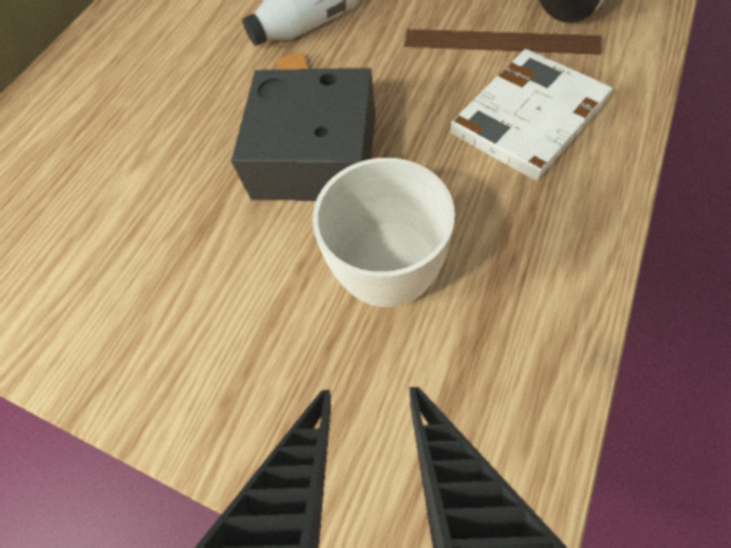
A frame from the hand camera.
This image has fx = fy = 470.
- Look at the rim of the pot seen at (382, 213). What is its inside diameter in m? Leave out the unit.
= 0.09
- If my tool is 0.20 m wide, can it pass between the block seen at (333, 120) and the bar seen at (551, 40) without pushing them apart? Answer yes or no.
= No
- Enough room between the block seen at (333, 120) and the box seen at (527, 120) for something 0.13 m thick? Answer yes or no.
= No
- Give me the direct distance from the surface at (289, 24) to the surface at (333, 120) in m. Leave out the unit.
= 0.18
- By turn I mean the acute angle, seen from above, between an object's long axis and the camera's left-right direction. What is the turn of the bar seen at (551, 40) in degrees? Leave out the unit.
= 10
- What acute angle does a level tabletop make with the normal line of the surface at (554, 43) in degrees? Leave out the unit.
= 88
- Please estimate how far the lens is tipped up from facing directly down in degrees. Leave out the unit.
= 27
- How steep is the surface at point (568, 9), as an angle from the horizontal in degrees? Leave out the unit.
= 90
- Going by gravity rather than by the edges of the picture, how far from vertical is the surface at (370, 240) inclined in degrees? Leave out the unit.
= 90
